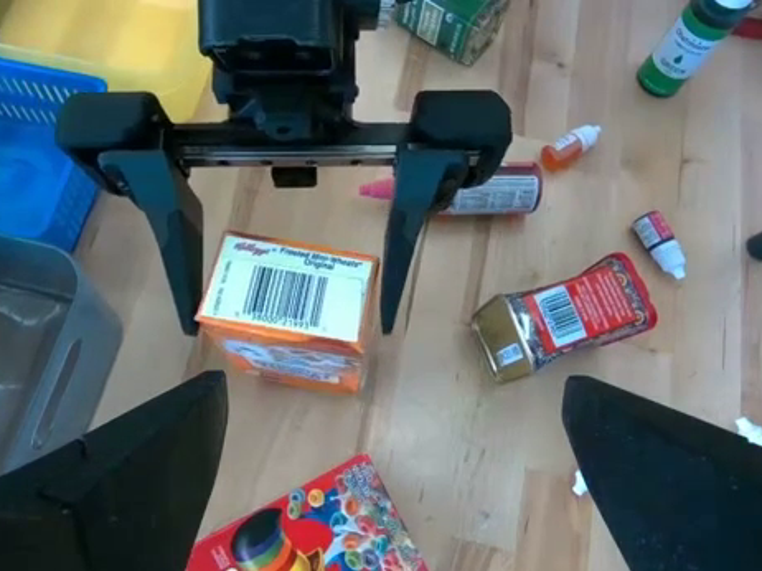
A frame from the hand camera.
Query: Which vertical direction in the image is the orange box at (286, 311) from the red cereal box at (286, 553)? Answer up or down.
Result: up
Query: Keeping the red label at (576, 314) where it is, which way must the red cereal box at (286, 553) be moved to reach it, right or left?
Result: right
Query: What horizontal direction, left or right, takes the orange box at (286, 311) to the red label at (576, 314) in this picture?
Result: right
Query: Toward the red cereal box at (286, 553), does the red label at (576, 314) need to move up or down in the image?
Result: down
